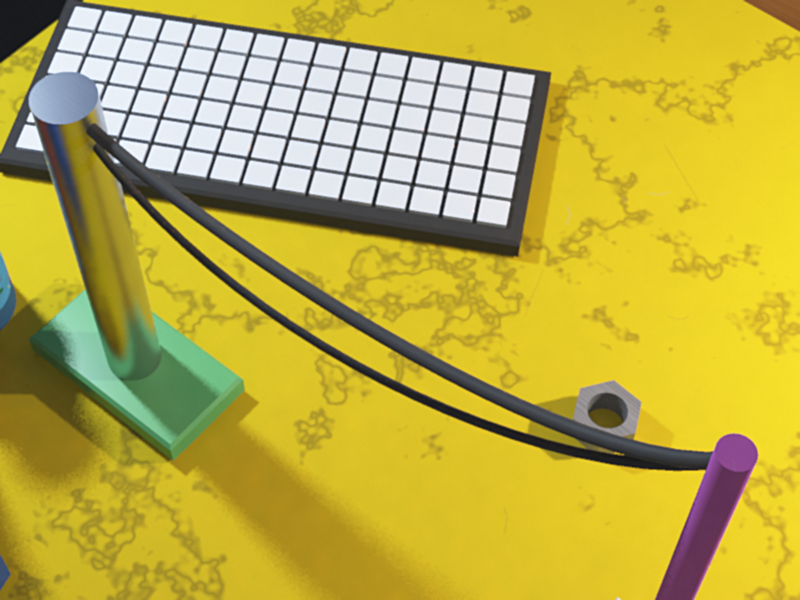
Based on this photo, what's the distance between the nut at [611, 401] and the keyboard at [305, 125]? Reply in plain English.
9.5 in
Report the depth value at the spot at pixel [593, 118]. Reply in plain English.
35.1 in from the camera.
Which is more close to camera, the keyboard at [305, 125] or the spot at pixel [298, 580]? Reply in plain English.
The spot at pixel [298, 580] is closer to the camera.
Can you tell how far the nut at [611, 401] is from the camera? Reply in plain English.
Approximately 30.5 in.
Along the viewing direction, how far away is the spot at pixel [169, 350]? Reply in plain English.
30.8 in.
The spot at pixel [690, 198] — depth? Reply in plain English.
33.8 in or so.
How far from the camera would you say the spot at pixel [208, 529] is? Reply in plain English.
Roughly 29.3 in from the viewpoint.
depth of the spot at pixel [119, 329]
Reply in plain English.
Approximately 28.8 in.
